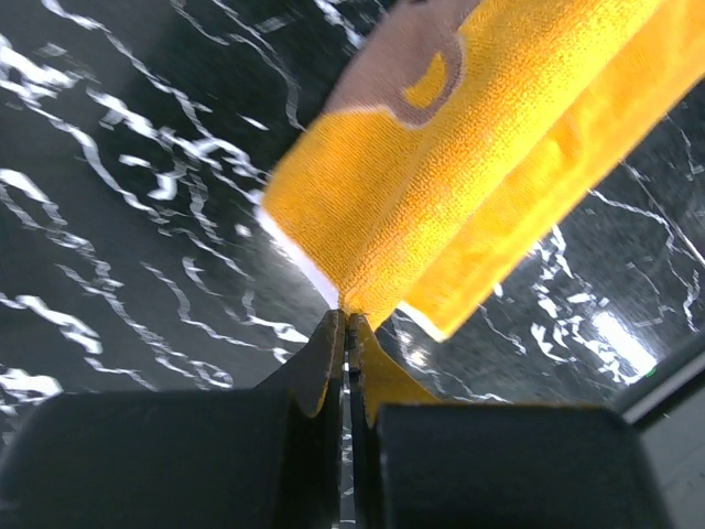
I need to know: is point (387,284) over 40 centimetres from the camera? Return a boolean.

False

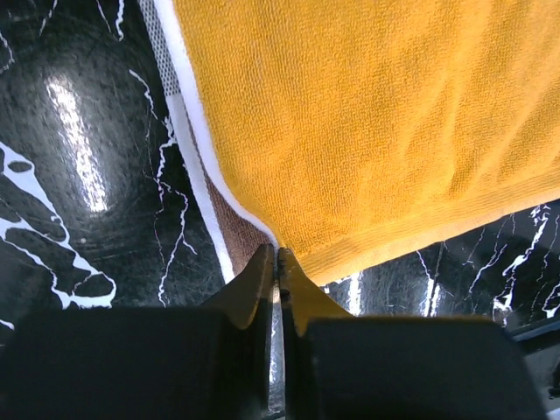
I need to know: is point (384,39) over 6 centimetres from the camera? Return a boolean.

True

